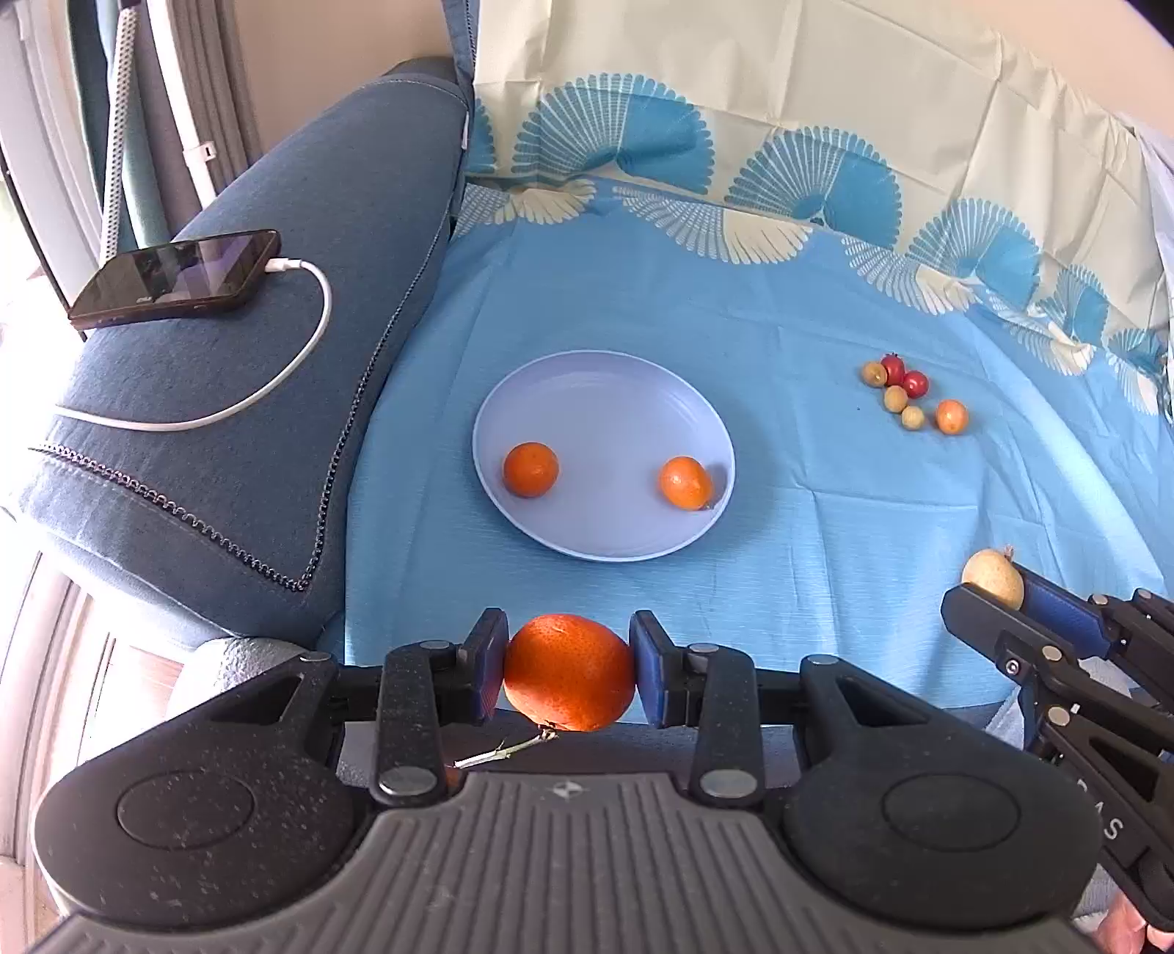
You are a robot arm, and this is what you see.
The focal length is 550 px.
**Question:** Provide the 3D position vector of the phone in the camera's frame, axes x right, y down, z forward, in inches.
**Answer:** [-10.0, -5.4, 10.4]

